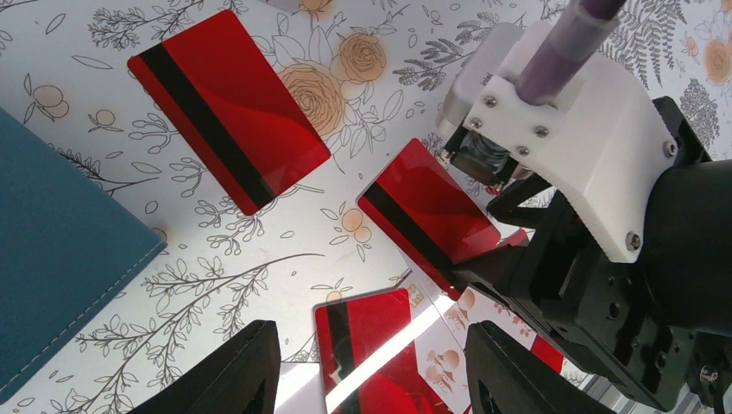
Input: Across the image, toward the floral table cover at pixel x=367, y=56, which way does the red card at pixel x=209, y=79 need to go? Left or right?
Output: right
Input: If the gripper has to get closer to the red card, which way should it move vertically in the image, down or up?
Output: up
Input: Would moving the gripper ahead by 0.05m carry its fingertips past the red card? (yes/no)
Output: no
